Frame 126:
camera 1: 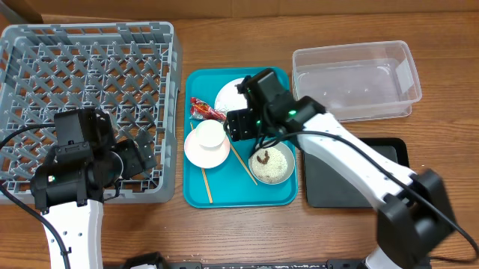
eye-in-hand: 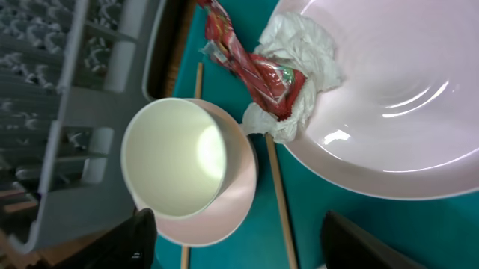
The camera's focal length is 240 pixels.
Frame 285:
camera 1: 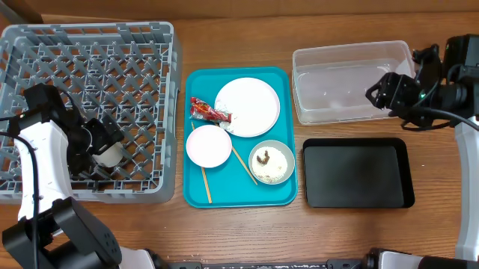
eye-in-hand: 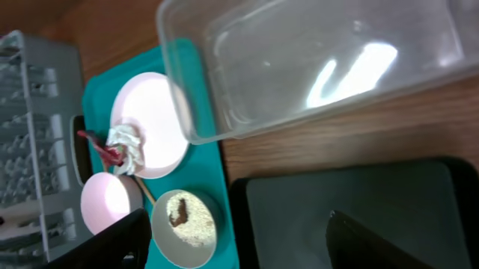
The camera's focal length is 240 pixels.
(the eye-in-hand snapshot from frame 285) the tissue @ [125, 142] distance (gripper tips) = 391 mm
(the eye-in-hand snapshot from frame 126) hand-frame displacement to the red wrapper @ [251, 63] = right by 9 mm / up by 44 mm / forward by 106 mm
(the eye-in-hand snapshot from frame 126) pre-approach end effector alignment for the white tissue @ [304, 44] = right by 47 mm / up by 57 mm
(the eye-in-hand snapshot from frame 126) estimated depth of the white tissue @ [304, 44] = 172 mm
